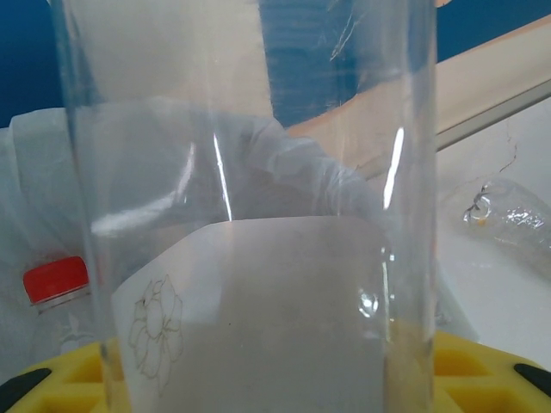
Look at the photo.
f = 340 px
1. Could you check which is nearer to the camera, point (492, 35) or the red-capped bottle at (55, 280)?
the red-capped bottle at (55, 280)
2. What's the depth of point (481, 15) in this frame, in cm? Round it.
approx. 36 centimetres
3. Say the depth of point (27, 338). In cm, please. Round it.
approx. 20 centimetres
